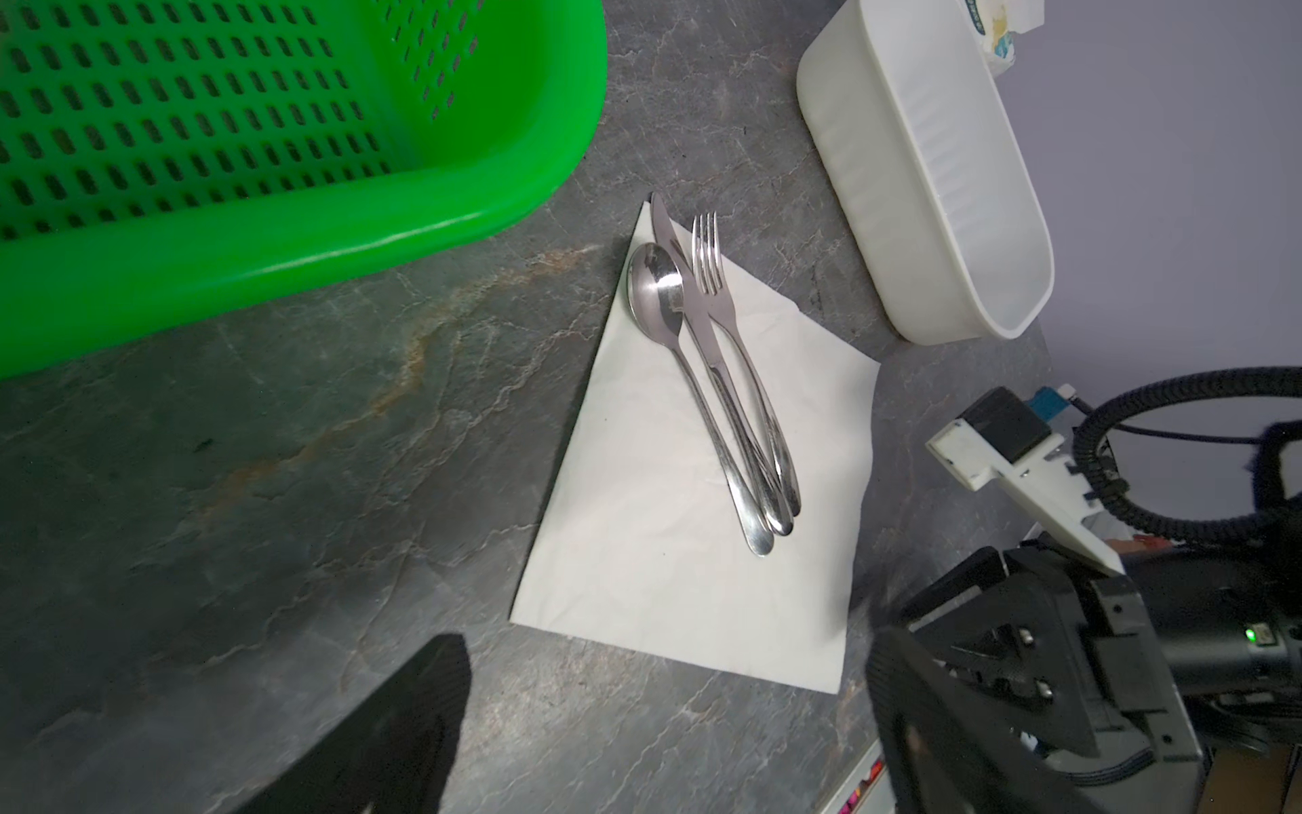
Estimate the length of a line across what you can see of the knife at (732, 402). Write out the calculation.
Physical size ≈ 18.9 cm
Edges: (650, 200), (786, 535)
Apparent size = √((786 - 650)² + (535 - 200)²) = 362 px
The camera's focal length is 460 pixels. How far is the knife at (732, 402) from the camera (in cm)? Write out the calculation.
Depth = focal length · physical size / apparent size = 460 · 18.9 / 362 = 24.0 cm
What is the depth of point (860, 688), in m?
0.276
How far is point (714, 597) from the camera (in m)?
0.230
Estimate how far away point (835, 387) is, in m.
0.304
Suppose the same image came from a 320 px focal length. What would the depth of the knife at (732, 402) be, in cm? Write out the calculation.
Depth = focal length · physical size / apparent size = 320 · 18.9 / 362 = 16.7 cm
